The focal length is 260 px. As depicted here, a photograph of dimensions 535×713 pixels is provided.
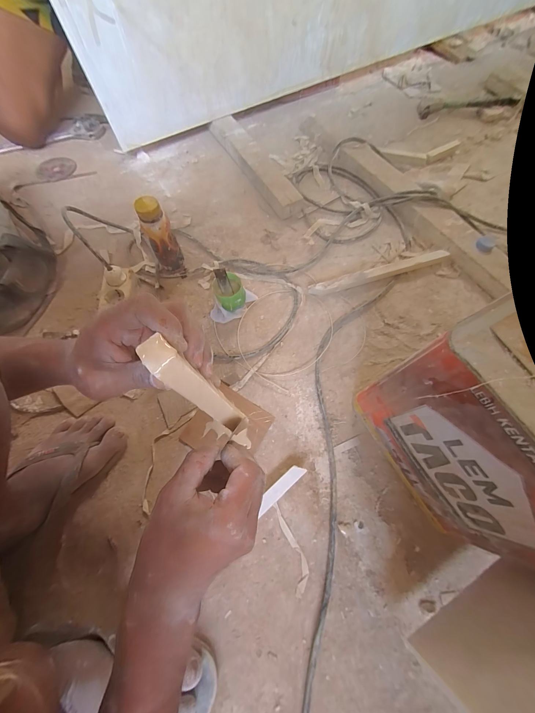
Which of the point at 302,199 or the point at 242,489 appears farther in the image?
the point at 302,199

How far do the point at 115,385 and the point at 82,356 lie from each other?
3.3cm

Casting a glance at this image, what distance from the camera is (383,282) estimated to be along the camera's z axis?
54.1 centimetres

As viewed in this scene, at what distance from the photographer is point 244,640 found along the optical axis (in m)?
0.334

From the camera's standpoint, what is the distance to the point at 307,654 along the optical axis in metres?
0.329

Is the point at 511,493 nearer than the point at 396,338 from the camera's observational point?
Yes

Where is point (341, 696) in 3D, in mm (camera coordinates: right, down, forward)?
(91, 417, 316)

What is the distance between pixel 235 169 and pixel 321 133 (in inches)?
10.64

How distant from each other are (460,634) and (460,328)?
319 mm

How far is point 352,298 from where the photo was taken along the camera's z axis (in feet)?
1.729

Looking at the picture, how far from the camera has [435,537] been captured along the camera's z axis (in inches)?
14.69

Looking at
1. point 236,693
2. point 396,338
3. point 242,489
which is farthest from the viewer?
point 396,338

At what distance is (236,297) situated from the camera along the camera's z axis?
1.555 ft

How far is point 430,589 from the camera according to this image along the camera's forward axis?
353 millimetres

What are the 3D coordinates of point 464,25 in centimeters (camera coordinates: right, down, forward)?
(66.2, -111.5, 86.7)

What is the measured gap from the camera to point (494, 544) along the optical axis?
27.6 centimetres

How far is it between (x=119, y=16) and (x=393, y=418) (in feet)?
2.855

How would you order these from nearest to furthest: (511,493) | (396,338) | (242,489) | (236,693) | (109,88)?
1. (242,489)
2. (511,493)
3. (236,693)
4. (396,338)
5. (109,88)

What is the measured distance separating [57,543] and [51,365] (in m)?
0.318

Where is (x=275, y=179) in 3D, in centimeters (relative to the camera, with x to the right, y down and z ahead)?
(1.9, -40.5, 59.0)

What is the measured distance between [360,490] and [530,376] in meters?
0.278

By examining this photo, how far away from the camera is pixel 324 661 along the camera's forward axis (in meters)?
0.327

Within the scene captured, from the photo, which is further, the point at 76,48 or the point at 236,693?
the point at 76,48
